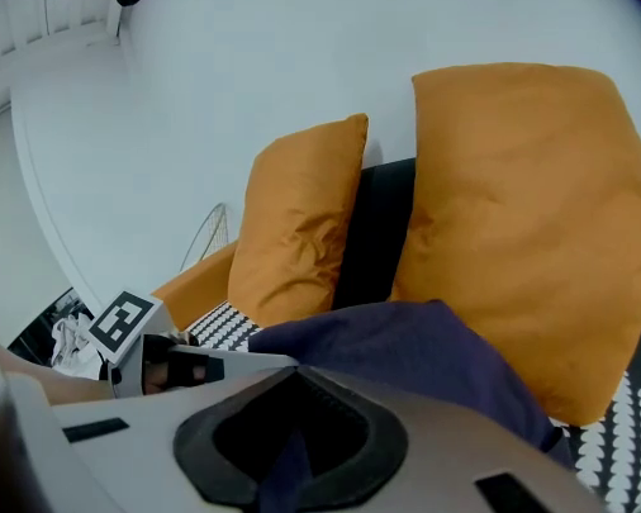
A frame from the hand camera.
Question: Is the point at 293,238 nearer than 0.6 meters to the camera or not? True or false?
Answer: true

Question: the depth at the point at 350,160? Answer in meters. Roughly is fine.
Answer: 0.38

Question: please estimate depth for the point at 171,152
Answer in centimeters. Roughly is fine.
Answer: 103

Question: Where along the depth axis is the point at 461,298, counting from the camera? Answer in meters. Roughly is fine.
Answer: 0.20

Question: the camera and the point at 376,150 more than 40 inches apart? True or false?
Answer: false

